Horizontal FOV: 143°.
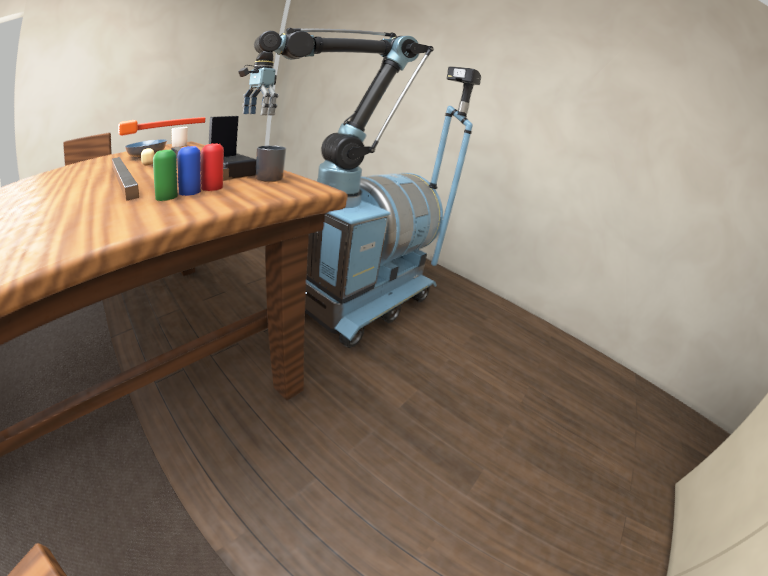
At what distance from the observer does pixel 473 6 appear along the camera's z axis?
1398mm

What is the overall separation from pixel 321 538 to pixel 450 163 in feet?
7.026

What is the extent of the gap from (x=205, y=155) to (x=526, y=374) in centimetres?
158.9

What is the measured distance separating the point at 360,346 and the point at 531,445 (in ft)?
2.880

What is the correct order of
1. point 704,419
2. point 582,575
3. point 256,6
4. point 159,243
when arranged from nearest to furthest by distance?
point 159,243 < point 582,575 < point 704,419 < point 256,6

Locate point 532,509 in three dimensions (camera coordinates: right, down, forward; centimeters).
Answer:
(52.1, 77.7, 79.9)

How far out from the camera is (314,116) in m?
2.610

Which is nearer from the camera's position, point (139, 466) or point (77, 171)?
point (139, 466)

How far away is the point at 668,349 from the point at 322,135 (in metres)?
3.267

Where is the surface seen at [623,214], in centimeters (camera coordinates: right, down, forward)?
(137.4, -42.2, 136.5)

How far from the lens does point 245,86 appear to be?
7.998ft

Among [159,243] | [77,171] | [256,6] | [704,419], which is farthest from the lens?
[256,6]

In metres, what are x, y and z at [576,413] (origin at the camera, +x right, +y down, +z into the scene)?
(0.934, 0.609, 1.210)

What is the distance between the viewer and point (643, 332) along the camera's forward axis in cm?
144.6

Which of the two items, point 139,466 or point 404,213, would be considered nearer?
point 139,466

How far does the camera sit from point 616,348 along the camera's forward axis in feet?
5.230

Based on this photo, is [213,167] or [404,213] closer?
[213,167]

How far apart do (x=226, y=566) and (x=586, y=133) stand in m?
2.428

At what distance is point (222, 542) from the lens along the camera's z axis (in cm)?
57.2

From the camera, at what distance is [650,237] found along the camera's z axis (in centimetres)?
128.9

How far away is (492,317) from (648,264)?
105.0cm

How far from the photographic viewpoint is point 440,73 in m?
1.757

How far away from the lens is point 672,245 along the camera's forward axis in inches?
47.42
